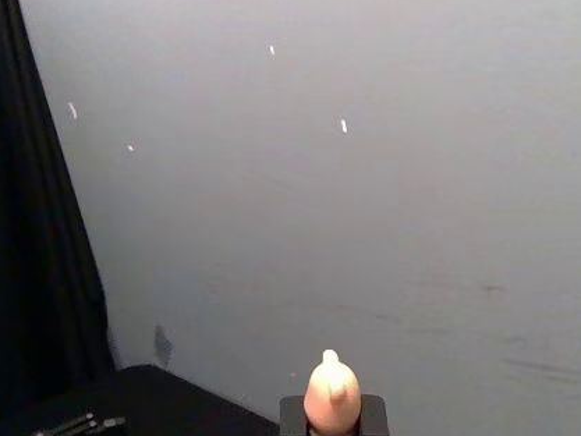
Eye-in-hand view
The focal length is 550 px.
<question>Point column 247, row 88 and point column 94, row 426: which of them is farther from the lens?</question>
<answer>My answer is point column 247, row 88.</answer>
<question>Tell me the distance from the viewpoint to point column 408, row 137. Roughly is fine.</question>
<answer>Its depth is about 449 millimetres.</answer>
<question>Tell me how far it is between point column 408, row 137 and point column 566, row 60. Roughly is fine.</question>
<answer>They're about 135 millimetres apart.</answer>
<question>Say the depth of point column 566, row 60. Roughly is fine.</question>
<answer>Depth: 345 millimetres.</answer>
<question>How far is it from point column 71, row 280 over to point column 131, row 78? Roughly is fine.</question>
<answer>Estimated: 436 millimetres.</answer>
<question>Is point column 71, row 280 or is point column 191, row 254 the farther one from the camera?</question>
<answer>Probably point column 71, row 280.</answer>
<question>What's the z-distance of point column 131, row 78 from the camera? Roughly is fine.</question>
<answer>I'd say 770 millimetres.</answer>
